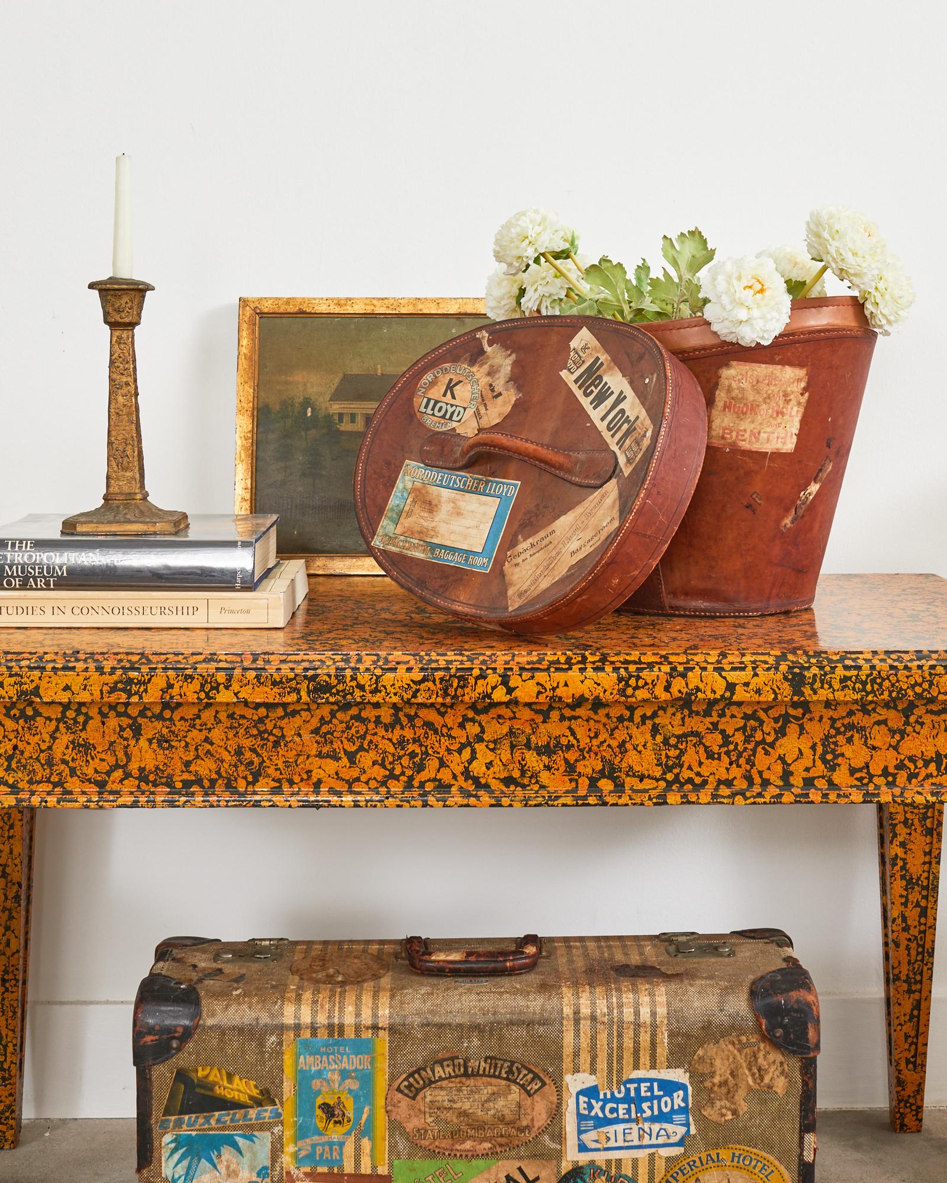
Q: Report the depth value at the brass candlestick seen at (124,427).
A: 61.5 inches or so.
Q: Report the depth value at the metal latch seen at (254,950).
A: 62.9 inches or so.
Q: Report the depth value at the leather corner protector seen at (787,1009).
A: 59.0 inches or so.
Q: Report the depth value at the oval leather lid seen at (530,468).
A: 56.5 inches or so.
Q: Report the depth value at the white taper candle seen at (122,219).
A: 59.3 inches or so.
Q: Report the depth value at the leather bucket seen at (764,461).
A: 57.5 inches or so.
